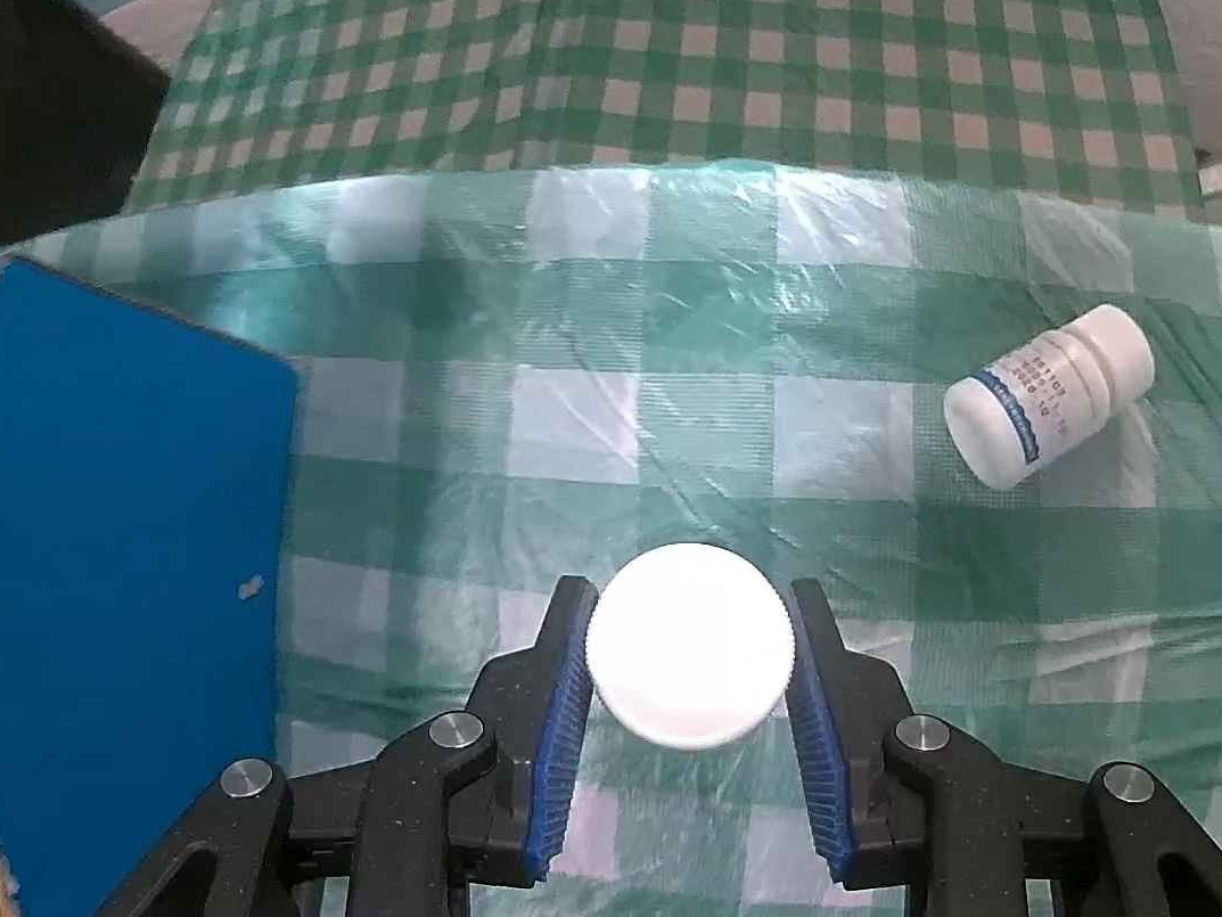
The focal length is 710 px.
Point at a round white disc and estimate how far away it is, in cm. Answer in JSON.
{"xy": [692, 645], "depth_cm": 9.5}
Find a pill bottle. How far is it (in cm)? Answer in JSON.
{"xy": [1054, 393], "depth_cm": 14.0}
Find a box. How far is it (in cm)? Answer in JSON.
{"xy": [111, 558], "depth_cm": 11.8}
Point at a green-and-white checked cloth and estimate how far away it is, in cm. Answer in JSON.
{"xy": [648, 39], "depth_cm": 55.9}
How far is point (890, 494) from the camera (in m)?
0.167
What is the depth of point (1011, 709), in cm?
15.6
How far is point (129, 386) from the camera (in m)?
0.124
